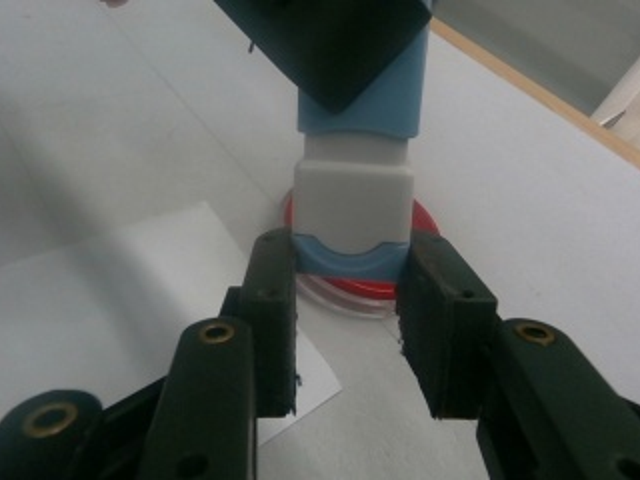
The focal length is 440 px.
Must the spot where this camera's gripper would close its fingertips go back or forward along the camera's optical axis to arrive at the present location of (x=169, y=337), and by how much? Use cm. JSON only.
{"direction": "forward", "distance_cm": 4.3}

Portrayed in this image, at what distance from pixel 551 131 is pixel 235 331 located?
1.185ft

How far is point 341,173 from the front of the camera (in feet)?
0.266

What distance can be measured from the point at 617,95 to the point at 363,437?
5.874ft

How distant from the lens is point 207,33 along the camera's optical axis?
0.311 meters

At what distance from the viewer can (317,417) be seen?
152 mm

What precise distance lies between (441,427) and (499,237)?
0.123m

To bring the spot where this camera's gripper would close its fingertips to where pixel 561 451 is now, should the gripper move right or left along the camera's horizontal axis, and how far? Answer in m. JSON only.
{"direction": "right", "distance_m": 0.021}

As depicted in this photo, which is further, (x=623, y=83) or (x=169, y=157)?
(x=623, y=83)

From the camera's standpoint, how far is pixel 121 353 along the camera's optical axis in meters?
0.147

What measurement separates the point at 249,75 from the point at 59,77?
113mm

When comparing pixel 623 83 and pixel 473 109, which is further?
pixel 623 83

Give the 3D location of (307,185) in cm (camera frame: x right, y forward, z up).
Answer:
(-0.2, 8.3, 1.0)

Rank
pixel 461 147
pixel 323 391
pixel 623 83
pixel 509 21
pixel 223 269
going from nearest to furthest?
pixel 323 391
pixel 223 269
pixel 461 147
pixel 623 83
pixel 509 21

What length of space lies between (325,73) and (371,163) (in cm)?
1.8

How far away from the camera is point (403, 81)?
72 mm

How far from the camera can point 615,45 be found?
4.473 feet

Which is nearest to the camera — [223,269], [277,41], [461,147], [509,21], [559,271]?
[277,41]

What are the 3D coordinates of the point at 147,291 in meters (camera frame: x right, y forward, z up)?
(-0.067, 0.165, -0.020)

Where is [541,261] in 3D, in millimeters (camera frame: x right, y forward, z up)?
(122, 242, -12)

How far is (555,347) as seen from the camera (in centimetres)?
6.7

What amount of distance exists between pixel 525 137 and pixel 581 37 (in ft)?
4.582

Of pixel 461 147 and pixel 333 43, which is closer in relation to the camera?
pixel 333 43

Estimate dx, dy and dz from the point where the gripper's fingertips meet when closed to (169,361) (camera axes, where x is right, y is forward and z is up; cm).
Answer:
(-5.9, 3.8, -3.6)

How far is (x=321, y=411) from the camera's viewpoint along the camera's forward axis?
154mm

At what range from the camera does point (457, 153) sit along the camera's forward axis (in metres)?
0.293

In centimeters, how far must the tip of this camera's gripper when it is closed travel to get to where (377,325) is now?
8.0
